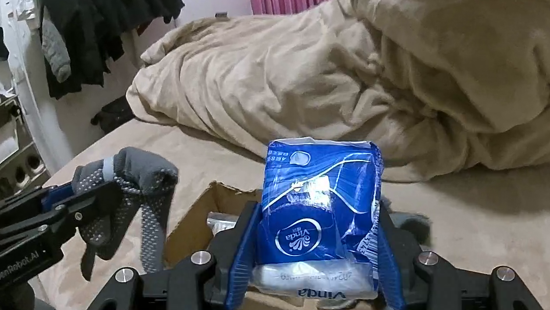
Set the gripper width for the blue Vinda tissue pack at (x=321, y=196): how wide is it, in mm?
approx. 50 millimeters
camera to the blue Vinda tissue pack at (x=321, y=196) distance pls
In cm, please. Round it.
approx. 11 centimeters
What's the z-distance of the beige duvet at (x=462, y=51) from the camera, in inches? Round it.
approx. 10 inches
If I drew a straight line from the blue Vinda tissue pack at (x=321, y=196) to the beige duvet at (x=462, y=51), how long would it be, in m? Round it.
approx. 0.24 meters
